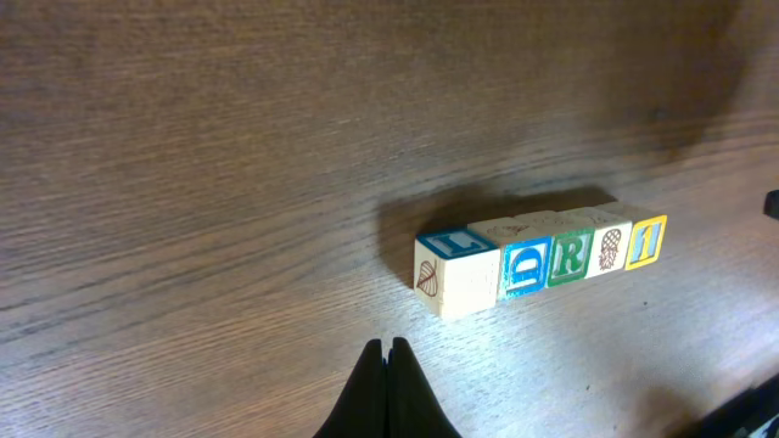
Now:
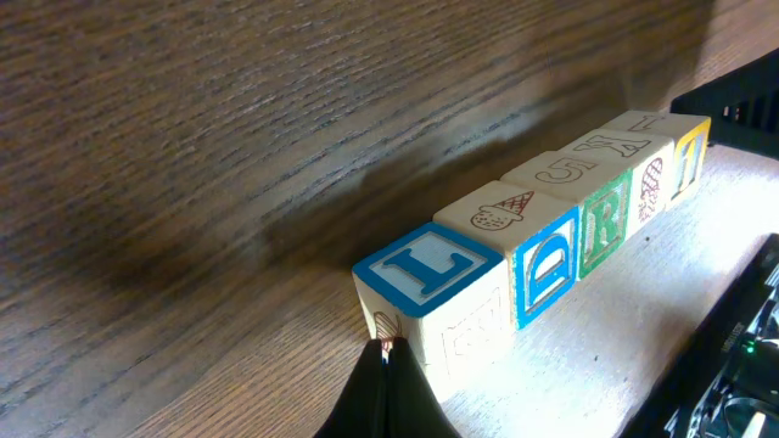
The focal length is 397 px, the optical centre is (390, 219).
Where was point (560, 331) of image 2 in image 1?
[559, 345]
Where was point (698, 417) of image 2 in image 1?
out of view
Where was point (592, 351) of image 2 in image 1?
[585, 379]
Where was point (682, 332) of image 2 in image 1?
[681, 414]
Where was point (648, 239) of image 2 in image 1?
[645, 303]
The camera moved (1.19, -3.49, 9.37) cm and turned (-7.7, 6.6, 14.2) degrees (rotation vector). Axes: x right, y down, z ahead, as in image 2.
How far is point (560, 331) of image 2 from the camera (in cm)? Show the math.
Same point in image 1: (559, 345)
Lens distortion: small
Corrected for the turn = (559, 345) rotated by (7.7, -6.6, -14.2) degrees = (521, 248)
Disparity in y = 248 - 331 = -83 px
Pixels from centre = 248 - 219 = 29 px
Depth = (focal length * move down - pixels from centre * move ahead) / disparity = (397 * (-3.49) - 29 * 9.37) / (-83) = (-1385.53 - 271.73) / (-83) = -1657.26 / (-83) = 20.0 cm
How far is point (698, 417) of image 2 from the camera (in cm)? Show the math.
Same point in image 1: out of view, so can't triangulate
Depth: about 36.9 cm
